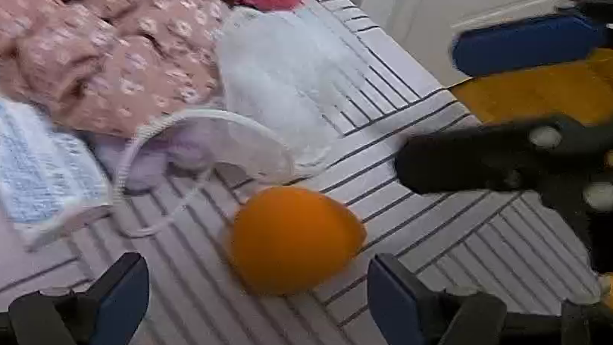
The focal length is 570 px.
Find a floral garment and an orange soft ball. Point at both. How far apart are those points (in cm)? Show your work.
Floral garment: at (103, 22), depth ≈ 19.6 cm
Orange soft ball: at (292, 238), depth ≈ 19.1 cm
Difference across the image ≈ 10.1 cm
Depth difference = 19.6 - 19.1 = 0.5 cm
Total distance = sqrt(difference across the image^2 + depth difference^2) = sqrt(10.1^2 + 0.5^2) = 10.1 cm
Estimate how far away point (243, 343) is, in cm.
19.2
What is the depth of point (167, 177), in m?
0.24
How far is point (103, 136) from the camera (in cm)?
21.5
